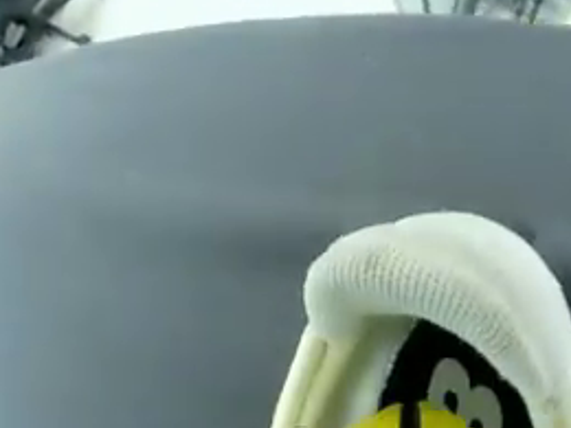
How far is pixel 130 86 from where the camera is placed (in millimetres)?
307

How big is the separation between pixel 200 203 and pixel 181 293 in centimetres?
4.7

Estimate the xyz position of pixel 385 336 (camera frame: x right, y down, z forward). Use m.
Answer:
(0.026, 0.033, 0.119)

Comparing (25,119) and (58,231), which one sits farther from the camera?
(25,119)

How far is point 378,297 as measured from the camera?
0.112 metres

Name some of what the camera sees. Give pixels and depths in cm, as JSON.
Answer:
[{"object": "dark insole", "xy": [462, 398], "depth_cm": 11.4}]

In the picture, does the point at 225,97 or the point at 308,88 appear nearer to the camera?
the point at 308,88

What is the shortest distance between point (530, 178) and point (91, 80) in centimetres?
32.0

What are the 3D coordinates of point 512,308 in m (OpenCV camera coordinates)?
(0.051, 0.022, 0.094)

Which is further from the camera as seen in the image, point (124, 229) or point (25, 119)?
point (25, 119)

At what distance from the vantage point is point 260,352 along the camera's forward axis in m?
0.201

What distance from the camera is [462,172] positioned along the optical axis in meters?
0.186

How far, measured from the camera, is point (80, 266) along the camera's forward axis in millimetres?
272

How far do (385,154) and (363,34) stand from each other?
7.7 cm

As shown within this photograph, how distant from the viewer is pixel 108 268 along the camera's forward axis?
259 mm

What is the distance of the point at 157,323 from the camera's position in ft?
0.760

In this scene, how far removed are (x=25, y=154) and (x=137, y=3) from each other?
67.09 inches

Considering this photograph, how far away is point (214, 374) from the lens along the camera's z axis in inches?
8.19
